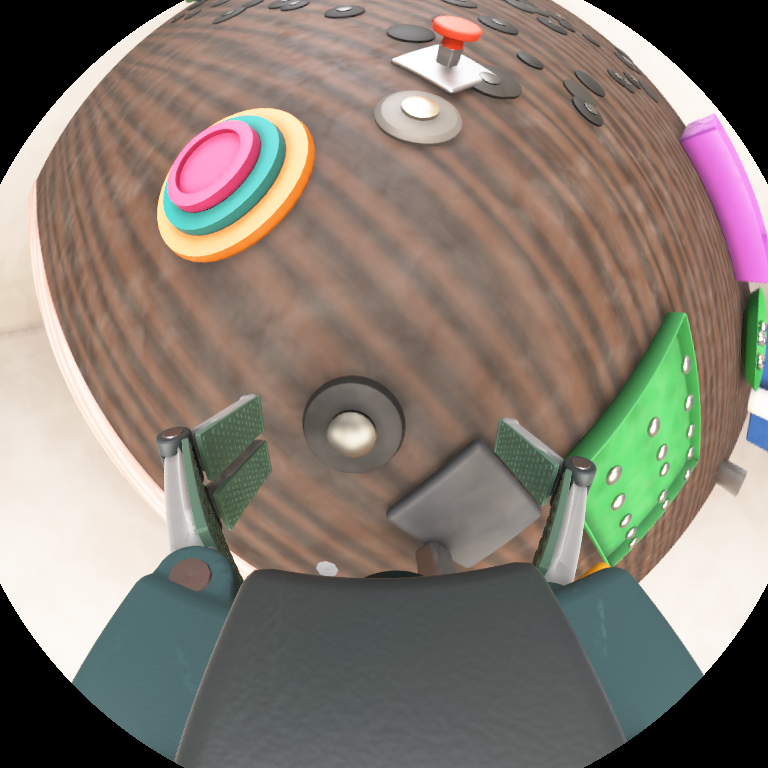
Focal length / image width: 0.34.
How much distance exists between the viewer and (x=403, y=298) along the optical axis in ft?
0.65

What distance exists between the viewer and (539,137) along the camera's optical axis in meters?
0.15

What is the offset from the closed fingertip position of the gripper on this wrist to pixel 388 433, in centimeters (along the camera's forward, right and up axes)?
(3.9, 0.5, -0.4)

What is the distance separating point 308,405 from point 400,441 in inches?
3.23

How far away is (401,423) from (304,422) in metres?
0.08

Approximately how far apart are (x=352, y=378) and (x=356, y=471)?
0.08m

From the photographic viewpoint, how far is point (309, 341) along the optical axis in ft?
0.67

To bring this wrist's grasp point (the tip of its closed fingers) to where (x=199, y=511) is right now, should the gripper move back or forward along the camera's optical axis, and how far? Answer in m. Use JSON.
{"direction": "back", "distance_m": 0.119}

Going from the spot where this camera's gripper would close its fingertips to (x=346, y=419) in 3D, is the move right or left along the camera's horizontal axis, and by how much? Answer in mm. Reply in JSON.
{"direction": "left", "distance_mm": 27}

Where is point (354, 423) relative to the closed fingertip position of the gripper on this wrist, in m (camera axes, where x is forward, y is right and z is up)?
(0.027, -0.021, 0.006)

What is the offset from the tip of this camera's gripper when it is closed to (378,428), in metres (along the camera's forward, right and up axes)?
(0.037, -0.003, 0.001)

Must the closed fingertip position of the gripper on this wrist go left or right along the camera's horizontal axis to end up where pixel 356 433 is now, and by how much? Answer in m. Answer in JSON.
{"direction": "left", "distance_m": 0.020}

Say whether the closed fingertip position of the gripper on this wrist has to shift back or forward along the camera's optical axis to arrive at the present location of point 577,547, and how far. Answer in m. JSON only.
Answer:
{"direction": "back", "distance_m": 0.111}

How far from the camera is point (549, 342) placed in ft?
0.68

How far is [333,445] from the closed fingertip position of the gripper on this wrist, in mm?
53

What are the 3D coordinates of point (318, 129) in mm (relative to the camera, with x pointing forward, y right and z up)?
(156, -61, 239)

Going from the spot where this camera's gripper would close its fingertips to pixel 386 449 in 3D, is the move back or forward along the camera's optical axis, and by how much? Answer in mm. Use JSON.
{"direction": "forward", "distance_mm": 43}

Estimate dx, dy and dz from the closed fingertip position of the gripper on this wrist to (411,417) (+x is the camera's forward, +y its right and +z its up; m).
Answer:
(0.051, 0.025, 0.008)

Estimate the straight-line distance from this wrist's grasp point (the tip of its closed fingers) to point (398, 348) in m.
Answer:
0.08

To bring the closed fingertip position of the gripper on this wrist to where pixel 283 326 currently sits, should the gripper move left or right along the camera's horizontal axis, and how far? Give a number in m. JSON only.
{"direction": "left", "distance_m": 0.082}
